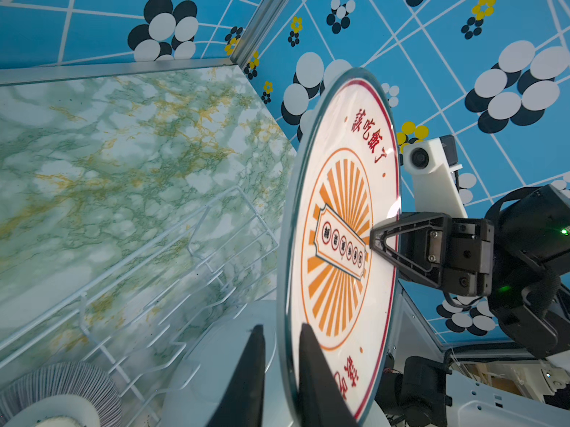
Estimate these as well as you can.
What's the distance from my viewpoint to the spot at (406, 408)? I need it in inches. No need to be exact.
~18 inches
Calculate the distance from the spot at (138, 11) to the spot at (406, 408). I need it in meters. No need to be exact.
~0.78 meters
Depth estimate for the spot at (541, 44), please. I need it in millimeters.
~406 millimeters
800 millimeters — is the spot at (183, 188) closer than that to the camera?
yes
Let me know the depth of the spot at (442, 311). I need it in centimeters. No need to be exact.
~74 centimeters
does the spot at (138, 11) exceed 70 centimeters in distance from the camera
no
